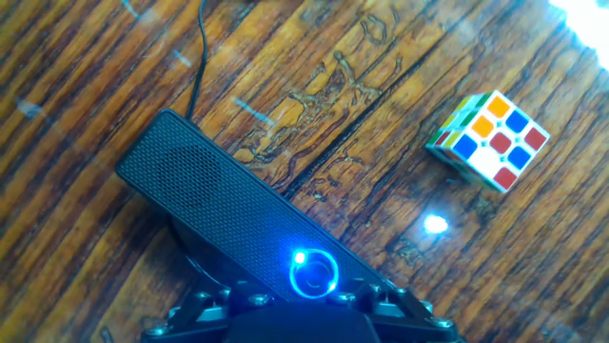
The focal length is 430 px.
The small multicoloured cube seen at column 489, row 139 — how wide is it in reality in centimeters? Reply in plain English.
Roughly 7.1 cm.
